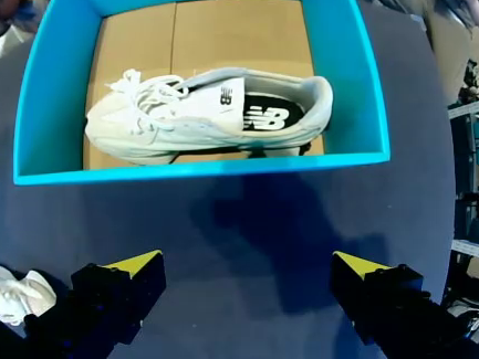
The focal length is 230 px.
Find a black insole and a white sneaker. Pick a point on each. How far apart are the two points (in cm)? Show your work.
Black insole: pixel (268, 114), depth ≈ 26.3 cm
White sneaker: pixel (236, 108), depth ≈ 20.0 cm
Difference in the image plane ≈ 3.5 cm
Depth difference = 26.3 - 20.0 = 6.3 cm
Distance = √(difference in the image plane² + depth difference²) = √(3.5² + 6.3²) = 7.2 cm
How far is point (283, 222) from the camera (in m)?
0.31
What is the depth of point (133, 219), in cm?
29.4
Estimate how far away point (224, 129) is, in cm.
19.9
